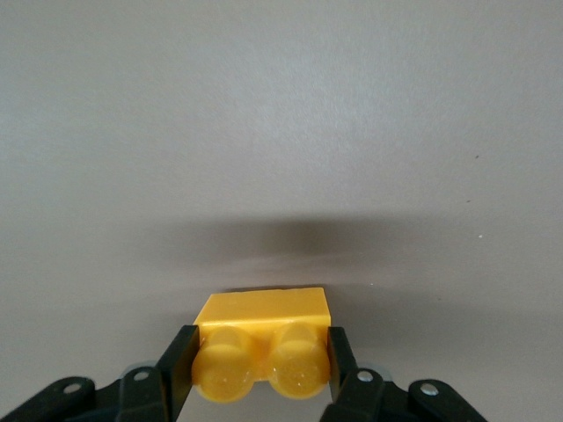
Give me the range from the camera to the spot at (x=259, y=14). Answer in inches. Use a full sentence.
In camera coordinates, the spot at (x=259, y=14) has a depth of 7.6 inches.
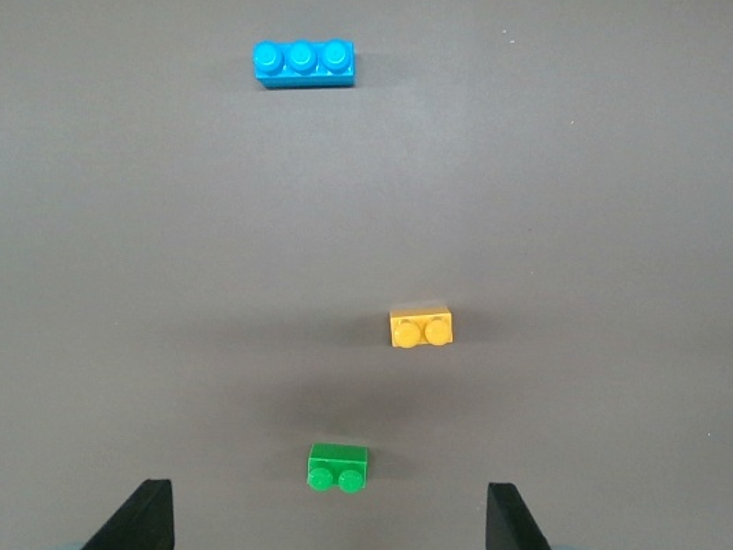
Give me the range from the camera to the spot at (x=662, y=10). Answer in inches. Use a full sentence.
In camera coordinates, the spot at (x=662, y=10) has a depth of 21.2 inches.
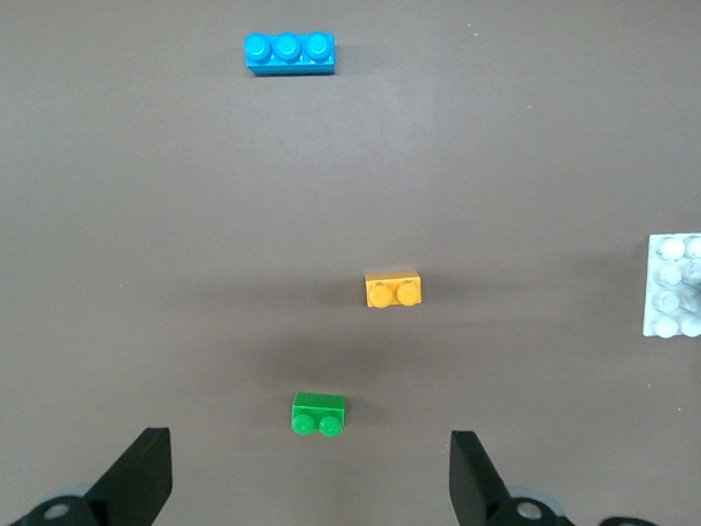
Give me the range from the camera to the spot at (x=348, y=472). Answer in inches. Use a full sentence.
In camera coordinates, the spot at (x=348, y=472) has a depth of 24.6 inches.
